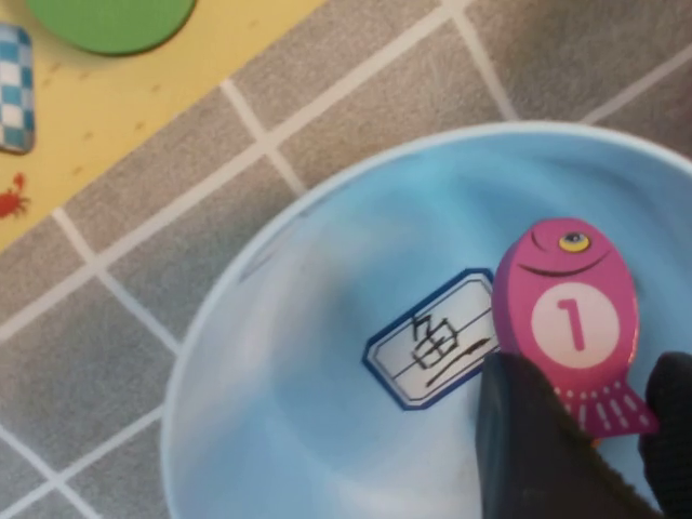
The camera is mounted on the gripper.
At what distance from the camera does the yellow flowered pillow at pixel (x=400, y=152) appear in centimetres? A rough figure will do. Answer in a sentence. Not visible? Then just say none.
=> none
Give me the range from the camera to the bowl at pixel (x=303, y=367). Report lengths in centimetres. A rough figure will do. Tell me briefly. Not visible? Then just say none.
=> Looks like 17 centimetres.
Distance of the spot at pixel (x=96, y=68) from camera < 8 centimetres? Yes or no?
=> No.
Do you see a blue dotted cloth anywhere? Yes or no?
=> No.
